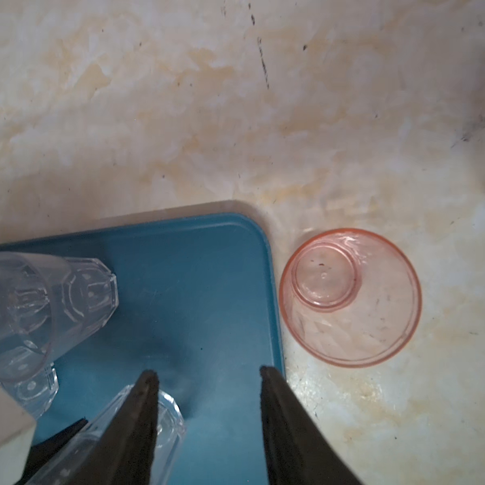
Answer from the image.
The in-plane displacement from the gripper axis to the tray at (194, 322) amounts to 0.01 m to the left and 0.09 m down.
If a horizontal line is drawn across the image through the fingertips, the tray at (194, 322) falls above it.
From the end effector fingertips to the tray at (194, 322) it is 0.16 m.
